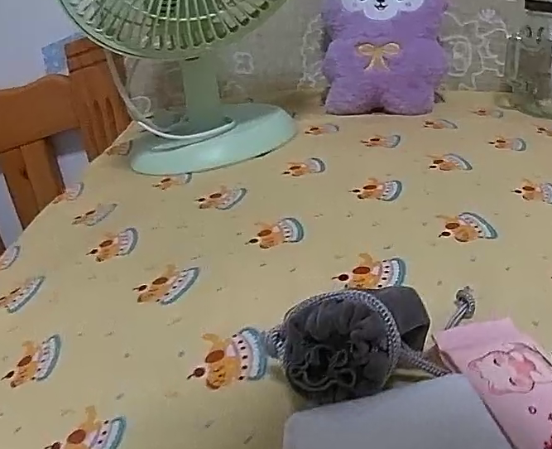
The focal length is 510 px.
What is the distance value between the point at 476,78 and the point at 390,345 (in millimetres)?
565

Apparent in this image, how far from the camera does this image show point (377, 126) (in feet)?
1.692

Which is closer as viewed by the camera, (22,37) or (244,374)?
(244,374)

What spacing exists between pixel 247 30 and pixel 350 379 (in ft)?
1.153

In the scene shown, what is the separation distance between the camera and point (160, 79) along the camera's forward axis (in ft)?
2.233

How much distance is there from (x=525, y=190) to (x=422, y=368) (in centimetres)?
22.1

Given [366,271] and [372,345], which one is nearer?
[372,345]

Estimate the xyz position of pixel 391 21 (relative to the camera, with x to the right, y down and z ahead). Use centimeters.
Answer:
(11.0, -22.7, 51.9)

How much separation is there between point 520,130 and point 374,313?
396 mm

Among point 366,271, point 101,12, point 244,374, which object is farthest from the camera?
point 101,12

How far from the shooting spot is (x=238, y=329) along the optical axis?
9.55 inches

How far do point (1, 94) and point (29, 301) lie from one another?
0.511m

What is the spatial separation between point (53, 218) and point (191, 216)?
0.152 m

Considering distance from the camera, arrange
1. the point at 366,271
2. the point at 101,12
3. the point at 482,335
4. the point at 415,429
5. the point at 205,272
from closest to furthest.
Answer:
the point at 415,429 → the point at 482,335 → the point at 366,271 → the point at 205,272 → the point at 101,12

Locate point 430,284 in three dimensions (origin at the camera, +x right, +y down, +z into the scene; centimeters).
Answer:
(7.8, 3.0, 25.0)

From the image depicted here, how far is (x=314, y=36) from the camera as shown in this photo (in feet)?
2.082

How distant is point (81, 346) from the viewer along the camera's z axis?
254mm

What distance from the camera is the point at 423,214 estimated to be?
1.053 ft

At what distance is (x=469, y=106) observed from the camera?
56.5 cm

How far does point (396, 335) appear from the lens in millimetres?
170

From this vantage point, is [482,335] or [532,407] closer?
[532,407]

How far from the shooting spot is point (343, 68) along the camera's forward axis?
54.6 centimetres

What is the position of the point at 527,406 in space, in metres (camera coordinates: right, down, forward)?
(0.087, 0.061, 0.153)
